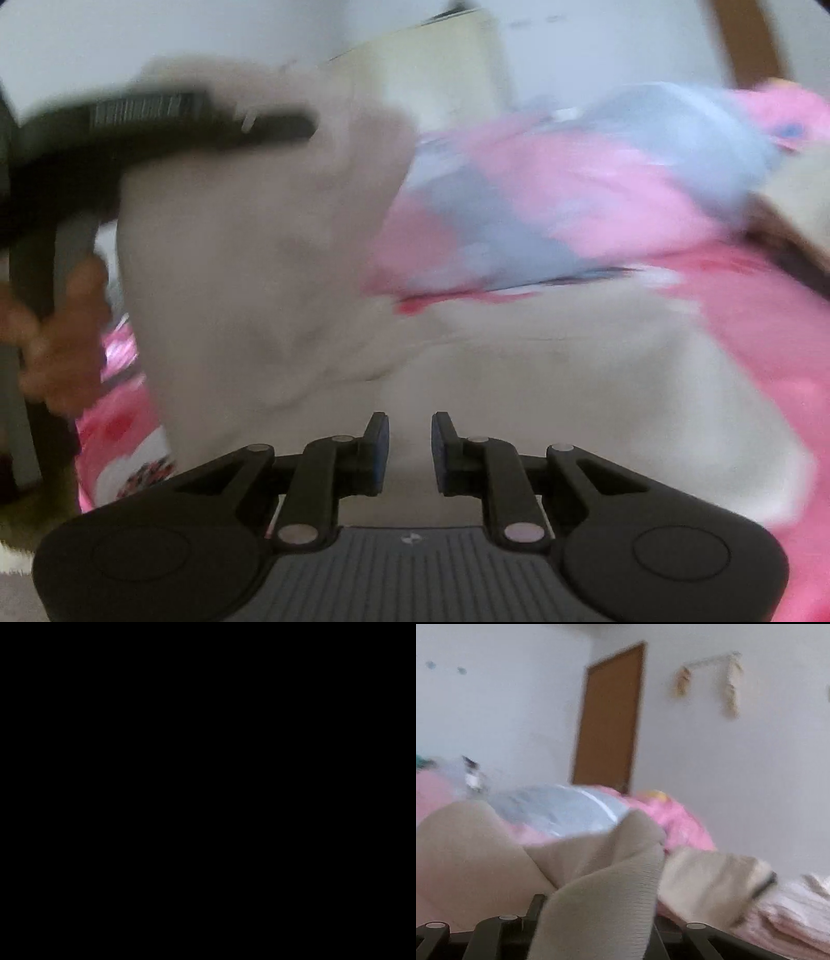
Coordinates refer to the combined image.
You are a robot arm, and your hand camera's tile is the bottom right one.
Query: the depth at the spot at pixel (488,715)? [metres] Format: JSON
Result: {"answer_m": 2.56}
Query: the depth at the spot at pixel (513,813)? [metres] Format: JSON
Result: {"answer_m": 0.62}
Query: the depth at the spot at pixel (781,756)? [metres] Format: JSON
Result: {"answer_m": 1.52}
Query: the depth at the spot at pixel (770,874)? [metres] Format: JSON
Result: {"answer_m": 0.63}
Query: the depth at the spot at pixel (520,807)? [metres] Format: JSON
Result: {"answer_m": 0.64}
